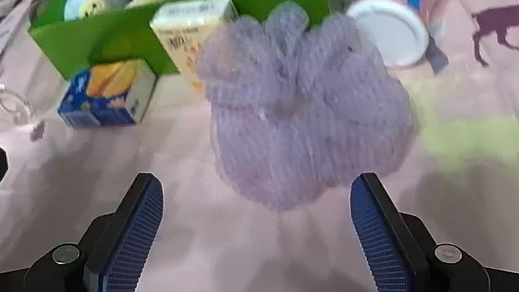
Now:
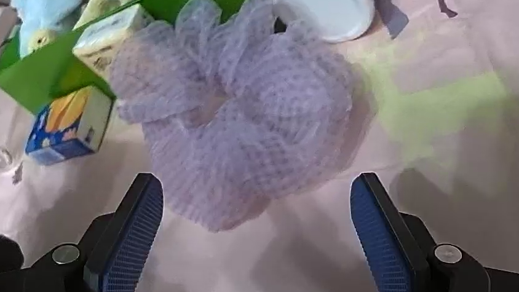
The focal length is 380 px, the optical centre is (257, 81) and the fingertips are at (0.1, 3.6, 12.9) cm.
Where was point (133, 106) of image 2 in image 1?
[223, 88]
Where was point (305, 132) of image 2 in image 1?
[378, 136]
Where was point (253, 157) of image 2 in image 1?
[336, 149]
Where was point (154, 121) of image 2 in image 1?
[232, 105]
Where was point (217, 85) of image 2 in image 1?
[296, 85]
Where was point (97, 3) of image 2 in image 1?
out of view
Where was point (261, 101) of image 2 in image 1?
[338, 105]
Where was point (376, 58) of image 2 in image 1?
[420, 87]
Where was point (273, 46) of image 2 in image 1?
[350, 62]
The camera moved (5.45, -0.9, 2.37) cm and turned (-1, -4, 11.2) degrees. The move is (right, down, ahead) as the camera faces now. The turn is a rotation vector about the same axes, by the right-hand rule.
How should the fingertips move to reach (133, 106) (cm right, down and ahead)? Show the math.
Same point in image 1: (223, 88)
Lens distortion: small
Corrected for the turn = (223, 88) rotated by (1, 4, -11.2) degrees = (251, 85)
Disparity in x = 251 - 133 = 118 px
Pixels from centre = 251 - 257 = -6 px
Depth = (focal length · move right - pixels from centre · move ahead) / disparity = (380 · 5.45 - (-6) · 2.37) / 118 = (2071 - (-14.22)) / 118 = 2085.22 / 118 = 17.7 cm
Right of the camera ≈ -6.0 cm
Down from the camera ≈ 1.2 cm
From the fingertips = (right, down, depth) - fingertips = (-6.0, 1.2, 17.7) - (0.1, 3.6, 12.9) = (-6.1, -2.4, 4.8) cm
Between the fingers? no
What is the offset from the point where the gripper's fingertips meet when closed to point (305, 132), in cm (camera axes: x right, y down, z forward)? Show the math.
Same point in image 1: (378, 136)
Lens distortion: small
Corrected for the turn = (378, 136) rotated by (1, 4, -11.2) degrees = (416, 103)
Disparity in x = 416 - 305 = 111 px
Pixels from centre = 416 - 257 = 159 px
Depth = (focal length · move right - pixels from centre · move ahead) / disparity = (380 · 5.45 - 159 · 2.37) / 111 = (2071 - 376.83) / 111 = 1694.17 / 111 = 15.3 cm
Right of the camera = (x - centre x) · depth / focal length = (305 - 257) · 15.3 / 380 = 1.9 cm
Down from the camera = (y - centre y) · depth / focal length = (132 - 81) · 15.3 / 380 = 2.1 cm
From the fingertips = (right, down, depth) - fingertips = (1.9, 2.1, 15.3) - (0.1, 3.6, 12.9) = (1.8, -1.5, 2.4) cm
Between the fingers? no
